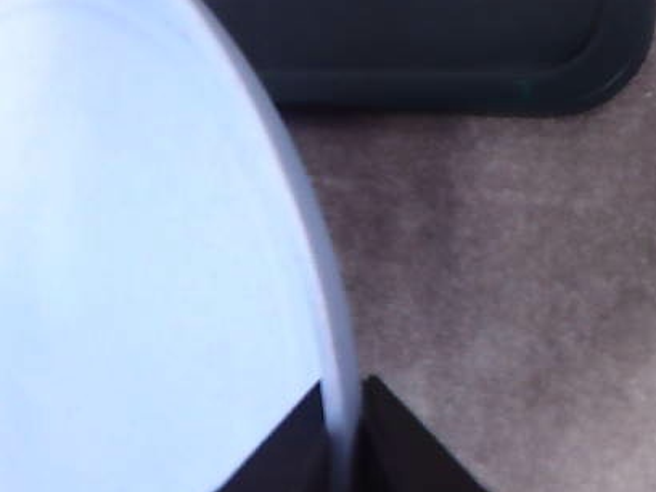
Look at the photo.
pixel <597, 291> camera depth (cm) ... 19
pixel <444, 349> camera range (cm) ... 21
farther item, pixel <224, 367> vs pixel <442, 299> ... pixel <442, 299>
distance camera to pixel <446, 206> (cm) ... 22
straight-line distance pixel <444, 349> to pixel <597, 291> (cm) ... 5
